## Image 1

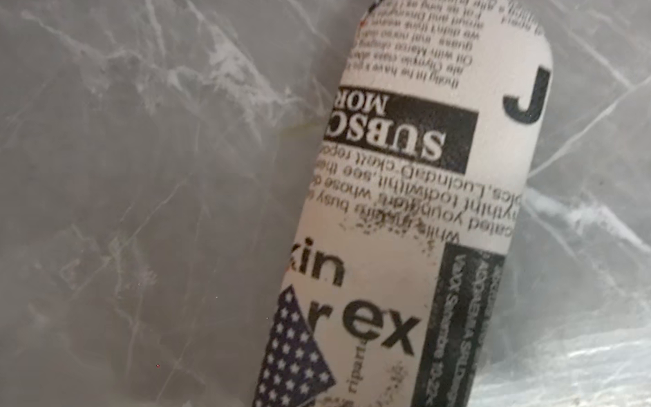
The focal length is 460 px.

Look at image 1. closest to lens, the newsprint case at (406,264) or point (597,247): newsprint case at (406,264)
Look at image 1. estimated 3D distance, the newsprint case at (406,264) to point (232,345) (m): 0.078
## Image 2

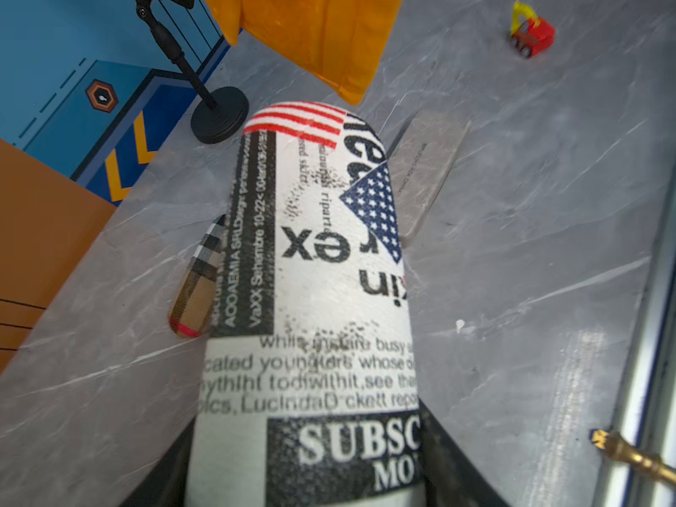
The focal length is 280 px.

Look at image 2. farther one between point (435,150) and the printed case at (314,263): point (435,150)
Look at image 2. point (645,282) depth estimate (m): 0.282
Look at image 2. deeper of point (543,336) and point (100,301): point (100,301)
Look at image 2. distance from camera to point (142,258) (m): 0.434
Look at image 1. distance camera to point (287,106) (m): 0.163
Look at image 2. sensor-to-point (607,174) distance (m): 0.322
